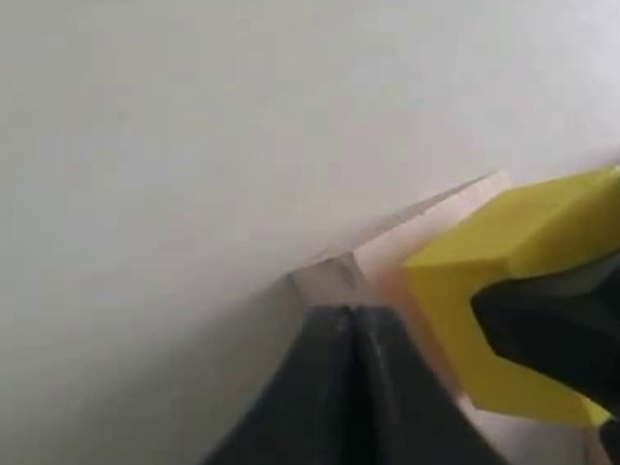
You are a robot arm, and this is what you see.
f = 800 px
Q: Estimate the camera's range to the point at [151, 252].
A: 36.2 centimetres
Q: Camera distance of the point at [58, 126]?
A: 35.7 centimetres
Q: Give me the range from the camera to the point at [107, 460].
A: 34.4 centimetres
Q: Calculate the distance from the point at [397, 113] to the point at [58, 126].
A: 16.6 centimetres
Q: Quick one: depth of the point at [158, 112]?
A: 37.2 centimetres
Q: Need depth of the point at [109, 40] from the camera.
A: 37.0 centimetres
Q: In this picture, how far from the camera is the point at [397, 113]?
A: 41.4 centimetres
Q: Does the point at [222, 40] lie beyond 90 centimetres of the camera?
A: no
